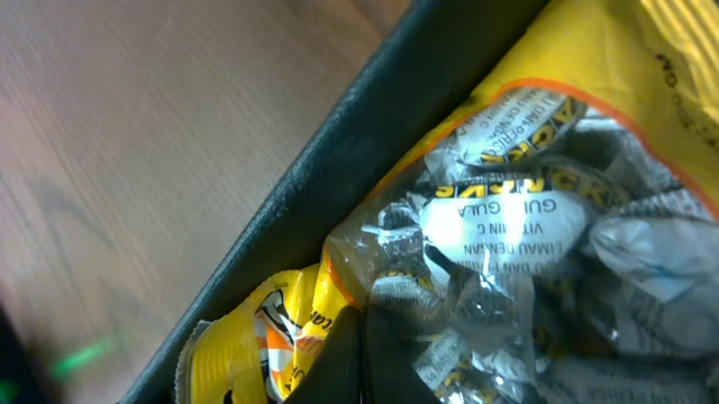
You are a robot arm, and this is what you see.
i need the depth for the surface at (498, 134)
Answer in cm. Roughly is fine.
7 centimeters
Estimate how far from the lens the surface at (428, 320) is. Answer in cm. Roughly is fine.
8 centimeters
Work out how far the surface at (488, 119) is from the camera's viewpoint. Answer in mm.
72 millimeters
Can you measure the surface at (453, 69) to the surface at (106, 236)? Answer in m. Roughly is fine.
0.23 meters
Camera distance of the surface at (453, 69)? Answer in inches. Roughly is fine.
3 inches
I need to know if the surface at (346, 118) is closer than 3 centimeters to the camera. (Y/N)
N
